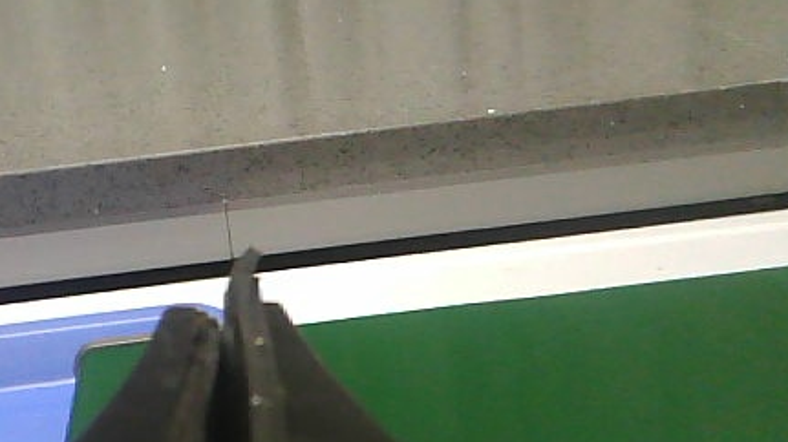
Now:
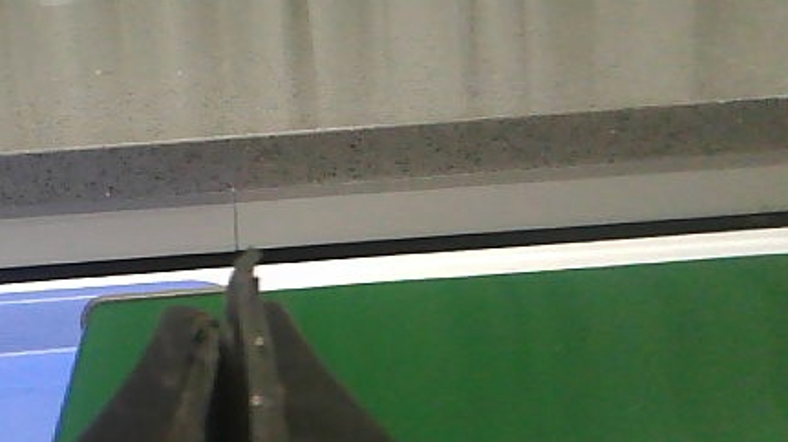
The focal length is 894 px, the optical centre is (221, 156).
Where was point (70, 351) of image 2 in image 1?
[68, 383]
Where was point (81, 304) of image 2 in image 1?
[75, 342]
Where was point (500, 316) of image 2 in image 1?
[504, 354]
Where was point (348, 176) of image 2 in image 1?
[342, 181]
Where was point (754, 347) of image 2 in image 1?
[766, 384]
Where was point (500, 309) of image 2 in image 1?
[504, 345]
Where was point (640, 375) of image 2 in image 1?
[651, 422]
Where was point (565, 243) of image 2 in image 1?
[566, 235]
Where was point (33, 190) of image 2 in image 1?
[20, 211]
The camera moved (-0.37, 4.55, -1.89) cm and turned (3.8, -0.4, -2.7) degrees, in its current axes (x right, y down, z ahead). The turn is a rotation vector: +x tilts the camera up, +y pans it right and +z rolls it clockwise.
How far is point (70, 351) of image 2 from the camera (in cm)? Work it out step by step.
In image 1: (68, 383)
Lens distortion: small
Without the rotation = (68, 383) rotated by (-3.8, 0.4, 2.7) degrees = (59, 439)
Disparity in y = 439 − 351 = 88 px
Pixels from centre = 439 − 156 = 283 px
Depth = (focal length × move down − pixels from centre × move ahead) ÷ disparity = (894 × 4.55 − 283 × (-1.89)) ÷ 88 = (4067.7 − (-534.87)) ÷ 88 = 4602.57 ÷ 88 = 52.3 cm
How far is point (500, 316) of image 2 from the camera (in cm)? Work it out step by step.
In image 1: (504, 354)
Lens distortion: small
Without the rotation = (504, 354) rotated by (-3.8, 0.4, 2.7) degrees = (505, 431)
Disparity in y = 431 − 316 = 115 px
Pixels from centre = 431 − 156 = 275 px
Depth = (focal length × move down − pixels from centre × move ahead) ÷ disparity = (894 × 4.55 − 275 × (-1.89)) ÷ 115 = (4067.7 − (-519.75)) ÷ 115 = 4587.45 ÷ 115 = 39.9 cm
